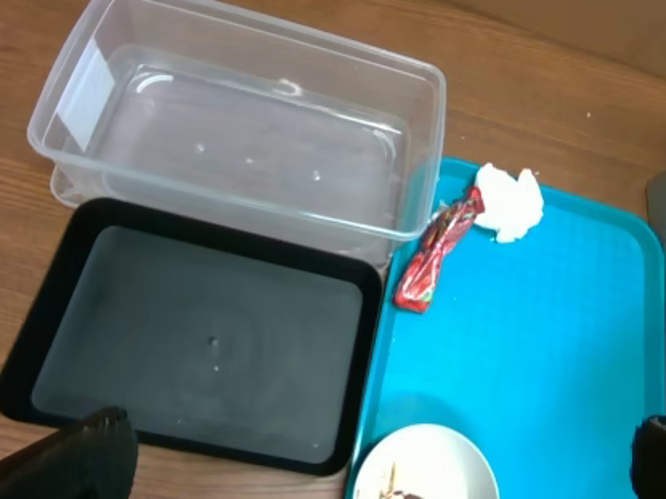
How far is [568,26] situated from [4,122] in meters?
0.644

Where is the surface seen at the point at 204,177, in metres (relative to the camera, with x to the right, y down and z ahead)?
(-0.122, -0.070, 0.520)

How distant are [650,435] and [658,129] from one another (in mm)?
698

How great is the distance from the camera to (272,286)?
1.616 ft

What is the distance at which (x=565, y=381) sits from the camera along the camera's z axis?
500 mm

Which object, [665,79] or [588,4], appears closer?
[588,4]

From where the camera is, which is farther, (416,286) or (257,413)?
(416,286)

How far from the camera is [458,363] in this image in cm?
49.1

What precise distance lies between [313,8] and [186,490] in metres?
0.524

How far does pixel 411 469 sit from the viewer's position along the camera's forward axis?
0.434 metres

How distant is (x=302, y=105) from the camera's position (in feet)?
1.848

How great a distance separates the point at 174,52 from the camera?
1.762 ft

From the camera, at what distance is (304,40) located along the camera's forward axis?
48.8cm

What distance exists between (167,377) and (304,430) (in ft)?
0.404

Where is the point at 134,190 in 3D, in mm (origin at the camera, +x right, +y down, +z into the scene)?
(-158, -48, 437)

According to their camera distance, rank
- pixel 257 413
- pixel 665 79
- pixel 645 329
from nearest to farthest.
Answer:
pixel 257 413 < pixel 645 329 < pixel 665 79

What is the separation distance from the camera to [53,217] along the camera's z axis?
0.490m

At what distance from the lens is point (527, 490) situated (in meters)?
0.459

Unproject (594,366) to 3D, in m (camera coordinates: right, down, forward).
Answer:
(0.269, 0.120, 0.509)

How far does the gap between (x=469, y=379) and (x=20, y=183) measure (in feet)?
1.473

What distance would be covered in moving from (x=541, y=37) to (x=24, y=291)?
0.653m

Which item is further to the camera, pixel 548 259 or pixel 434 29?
pixel 434 29

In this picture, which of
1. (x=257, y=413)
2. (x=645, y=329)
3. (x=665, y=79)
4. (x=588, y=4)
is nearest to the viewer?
(x=257, y=413)
